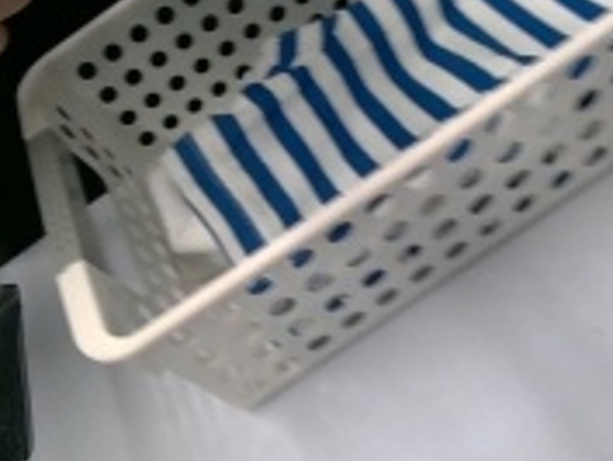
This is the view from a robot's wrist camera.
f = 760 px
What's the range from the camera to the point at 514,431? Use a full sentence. From the lens, the point at 514,431 is about 23.0 centimeters away.
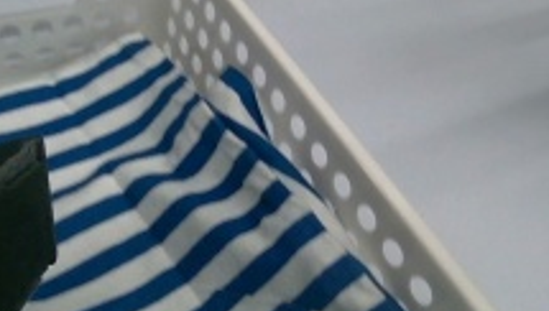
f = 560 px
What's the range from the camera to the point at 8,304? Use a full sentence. From the lens, the point at 8,304 is about 7.5 centimeters away.
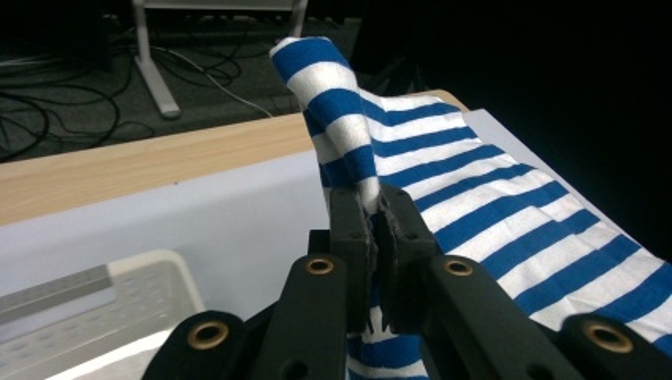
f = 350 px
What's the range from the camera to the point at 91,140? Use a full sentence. From the lens, the point at 91,140 is about 121.3 centimeters away.
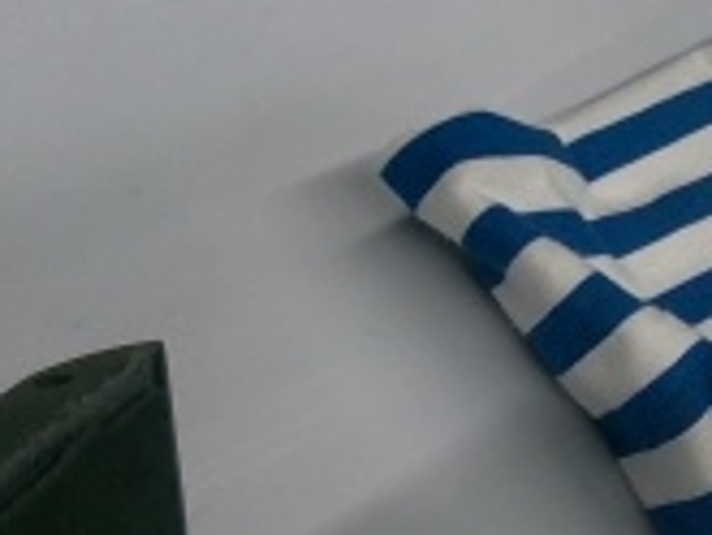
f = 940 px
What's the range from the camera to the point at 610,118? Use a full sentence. From the lens, the point at 610,118 is about 19.4 centimeters away.
